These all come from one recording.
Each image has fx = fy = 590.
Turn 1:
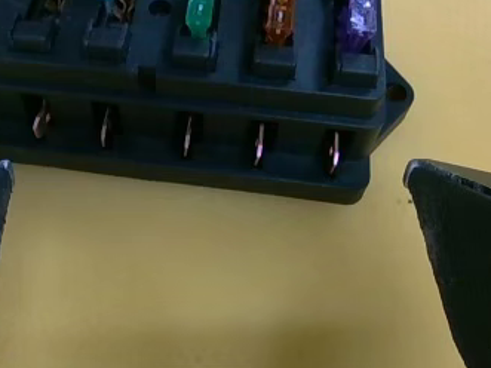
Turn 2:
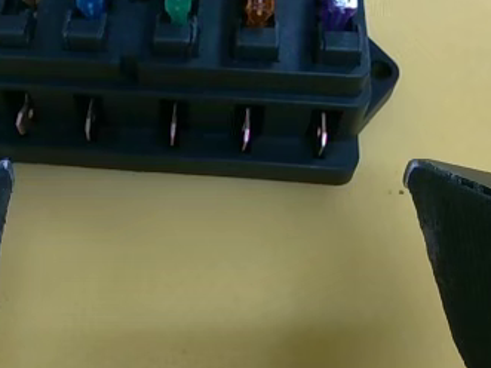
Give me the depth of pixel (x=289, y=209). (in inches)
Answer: 5.1 inches.
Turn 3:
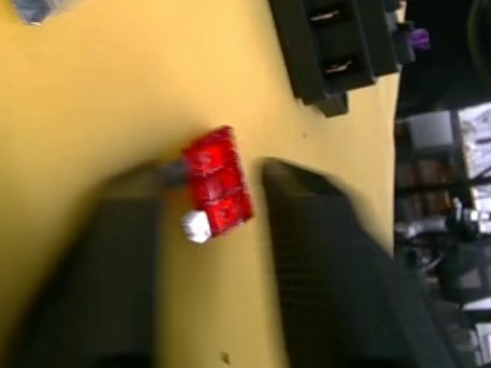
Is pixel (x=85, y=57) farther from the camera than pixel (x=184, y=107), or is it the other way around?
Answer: Pixel (x=184, y=107).
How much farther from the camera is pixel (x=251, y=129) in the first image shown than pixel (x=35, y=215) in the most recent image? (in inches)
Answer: 2.1 inches.
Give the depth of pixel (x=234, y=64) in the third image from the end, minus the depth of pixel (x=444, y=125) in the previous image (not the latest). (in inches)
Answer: -1.0 inches.
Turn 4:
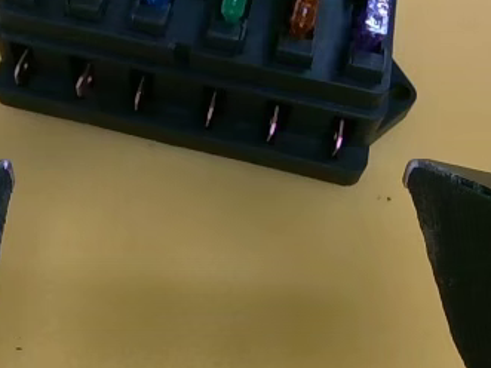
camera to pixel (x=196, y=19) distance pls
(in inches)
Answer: 5.4 inches.
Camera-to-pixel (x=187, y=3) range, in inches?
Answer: 5.5 inches.
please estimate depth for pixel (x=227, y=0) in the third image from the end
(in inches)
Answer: 4.5 inches.
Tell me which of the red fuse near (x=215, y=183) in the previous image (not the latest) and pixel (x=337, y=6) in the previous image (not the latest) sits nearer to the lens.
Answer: The red fuse near (x=215, y=183) in the previous image (not the latest).
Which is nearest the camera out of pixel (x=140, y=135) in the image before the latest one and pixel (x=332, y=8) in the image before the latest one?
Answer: Pixel (x=140, y=135) in the image before the latest one.
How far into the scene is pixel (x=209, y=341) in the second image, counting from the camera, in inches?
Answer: 4.5 inches.
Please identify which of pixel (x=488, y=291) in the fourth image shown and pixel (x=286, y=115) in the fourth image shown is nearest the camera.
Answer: Pixel (x=488, y=291) in the fourth image shown.
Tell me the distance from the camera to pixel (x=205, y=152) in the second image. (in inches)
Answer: 4.8 inches.
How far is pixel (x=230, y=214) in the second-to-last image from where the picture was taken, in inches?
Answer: 4.2 inches.
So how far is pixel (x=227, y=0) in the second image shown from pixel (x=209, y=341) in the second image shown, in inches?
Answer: 2.6 inches.
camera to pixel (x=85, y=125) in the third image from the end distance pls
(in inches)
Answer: 4.7 inches.
